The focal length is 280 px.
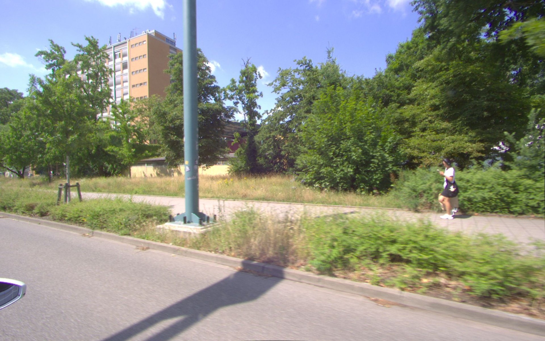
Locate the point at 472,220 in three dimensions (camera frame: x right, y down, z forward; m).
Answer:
(5.30, 1.15, 7.42)

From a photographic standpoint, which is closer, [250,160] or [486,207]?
[486,207]

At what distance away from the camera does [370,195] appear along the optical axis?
1270cm

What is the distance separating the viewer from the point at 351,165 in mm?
12759

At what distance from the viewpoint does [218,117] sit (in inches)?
926

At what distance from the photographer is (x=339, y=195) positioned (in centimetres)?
1176

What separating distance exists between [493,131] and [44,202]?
71.5 feet

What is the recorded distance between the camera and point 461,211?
7568 millimetres

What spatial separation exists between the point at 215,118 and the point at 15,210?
14.6 meters

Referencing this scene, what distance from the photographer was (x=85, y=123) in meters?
10.3

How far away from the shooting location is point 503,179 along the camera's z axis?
804cm

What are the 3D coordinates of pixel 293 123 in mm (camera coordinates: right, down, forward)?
(1638, -4007, 22379)

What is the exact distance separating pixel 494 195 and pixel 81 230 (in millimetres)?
11632

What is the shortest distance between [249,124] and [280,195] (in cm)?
1546

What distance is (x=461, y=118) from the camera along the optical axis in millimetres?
16142

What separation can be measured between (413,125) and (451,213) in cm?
1255

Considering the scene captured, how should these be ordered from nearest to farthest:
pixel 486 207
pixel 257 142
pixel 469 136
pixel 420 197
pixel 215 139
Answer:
pixel 486 207 → pixel 420 197 → pixel 469 136 → pixel 215 139 → pixel 257 142

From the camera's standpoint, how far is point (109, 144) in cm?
2840

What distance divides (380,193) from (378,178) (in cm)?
78

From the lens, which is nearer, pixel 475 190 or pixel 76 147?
pixel 475 190

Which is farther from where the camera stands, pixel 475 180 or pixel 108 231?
pixel 475 180

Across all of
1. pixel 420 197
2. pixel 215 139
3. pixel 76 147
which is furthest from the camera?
pixel 215 139

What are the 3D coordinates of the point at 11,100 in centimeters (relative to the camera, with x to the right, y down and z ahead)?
(-5888, -1623, 6284)
